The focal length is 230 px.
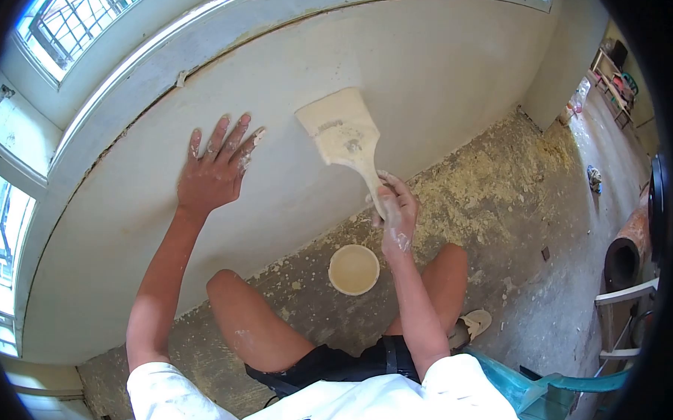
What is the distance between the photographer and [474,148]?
904 mm

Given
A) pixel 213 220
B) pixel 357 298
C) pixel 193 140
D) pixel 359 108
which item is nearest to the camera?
pixel 193 140

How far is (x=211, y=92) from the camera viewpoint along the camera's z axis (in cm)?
20.4

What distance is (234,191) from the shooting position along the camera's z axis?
32.0 centimetres

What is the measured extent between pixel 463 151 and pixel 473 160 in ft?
0.21

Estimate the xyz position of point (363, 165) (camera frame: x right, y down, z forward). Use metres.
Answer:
(0.038, -0.063, 0.322)

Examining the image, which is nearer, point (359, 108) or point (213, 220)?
point (359, 108)

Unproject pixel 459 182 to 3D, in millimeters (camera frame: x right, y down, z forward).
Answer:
(516, -113, 855)

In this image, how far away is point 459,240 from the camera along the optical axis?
0.79 metres

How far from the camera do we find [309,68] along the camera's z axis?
0.817 ft

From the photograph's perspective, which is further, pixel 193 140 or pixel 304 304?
pixel 304 304

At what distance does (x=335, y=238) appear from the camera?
83.2 cm

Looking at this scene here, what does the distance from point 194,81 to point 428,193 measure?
0.85 m

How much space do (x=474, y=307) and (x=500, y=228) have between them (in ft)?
1.13

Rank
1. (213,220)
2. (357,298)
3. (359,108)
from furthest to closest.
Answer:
1. (357,298)
2. (213,220)
3. (359,108)

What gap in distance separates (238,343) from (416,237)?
0.67 m

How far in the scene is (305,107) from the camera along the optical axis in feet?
0.98

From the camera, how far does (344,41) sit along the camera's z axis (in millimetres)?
241

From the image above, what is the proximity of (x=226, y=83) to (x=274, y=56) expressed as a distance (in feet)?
0.20

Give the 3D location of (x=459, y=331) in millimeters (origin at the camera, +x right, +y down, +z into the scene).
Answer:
(449, 431, 649)

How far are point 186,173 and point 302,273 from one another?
61.0 cm

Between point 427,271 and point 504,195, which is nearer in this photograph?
point 427,271

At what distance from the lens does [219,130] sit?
0.24 metres
